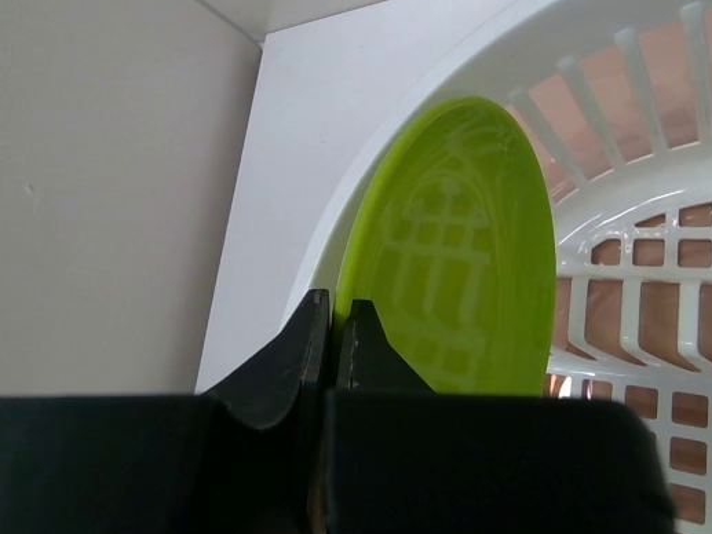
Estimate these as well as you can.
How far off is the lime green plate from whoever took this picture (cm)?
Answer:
About 19.4 cm.
